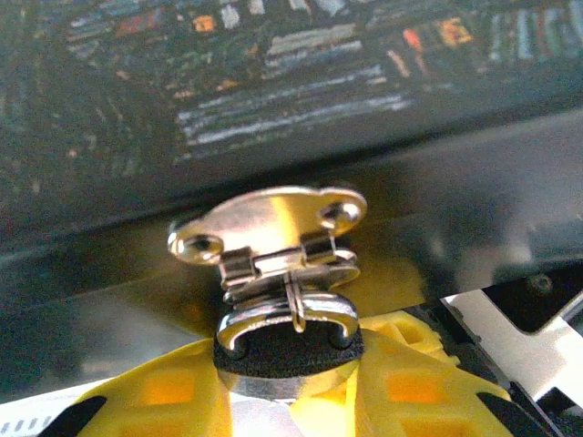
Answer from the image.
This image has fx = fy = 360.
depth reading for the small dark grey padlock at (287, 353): 78 mm.
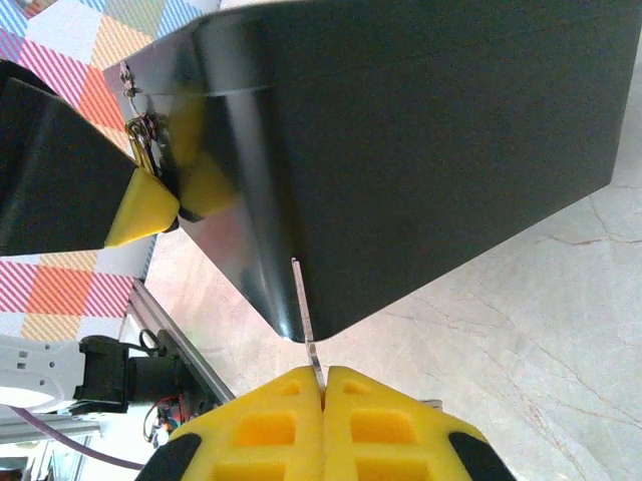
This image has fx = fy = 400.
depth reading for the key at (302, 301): 96 mm.
